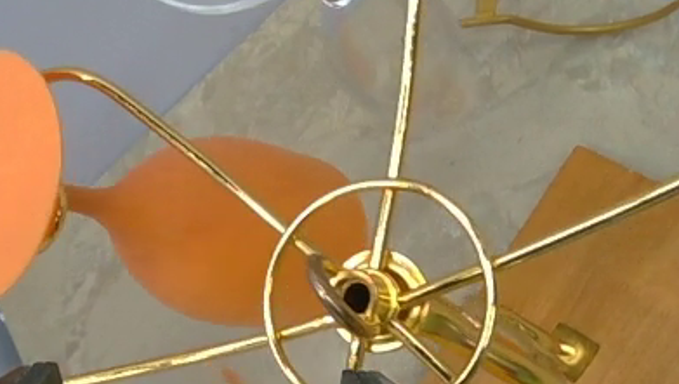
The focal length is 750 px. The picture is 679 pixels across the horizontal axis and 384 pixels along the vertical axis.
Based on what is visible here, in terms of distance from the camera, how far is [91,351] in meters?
0.593

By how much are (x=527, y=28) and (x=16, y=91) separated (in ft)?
1.261

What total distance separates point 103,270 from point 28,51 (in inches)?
7.73

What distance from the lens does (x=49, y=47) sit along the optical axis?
19.74 inches

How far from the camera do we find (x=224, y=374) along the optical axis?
543 millimetres

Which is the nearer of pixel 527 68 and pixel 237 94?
pixel 527 68

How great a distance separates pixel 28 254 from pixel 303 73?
0.397m

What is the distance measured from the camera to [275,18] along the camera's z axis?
593 mm

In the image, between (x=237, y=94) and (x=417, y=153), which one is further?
(x=237, y=94)

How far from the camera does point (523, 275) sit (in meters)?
0.464

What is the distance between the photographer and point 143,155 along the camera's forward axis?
61.5 cm

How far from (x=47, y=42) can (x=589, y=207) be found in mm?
362

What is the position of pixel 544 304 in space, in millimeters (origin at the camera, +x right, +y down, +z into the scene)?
(118, 67, 455)

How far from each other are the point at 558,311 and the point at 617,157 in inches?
3.99

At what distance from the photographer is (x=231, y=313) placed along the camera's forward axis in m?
0.272

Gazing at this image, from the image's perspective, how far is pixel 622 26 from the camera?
1.601 ft

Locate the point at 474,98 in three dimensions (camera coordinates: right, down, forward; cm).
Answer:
(8.6, -6.1, 52.0)

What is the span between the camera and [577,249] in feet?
1.492

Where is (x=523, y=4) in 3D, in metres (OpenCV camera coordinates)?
(0.117, -0.121, 0.521)

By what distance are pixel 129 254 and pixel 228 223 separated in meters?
0.036
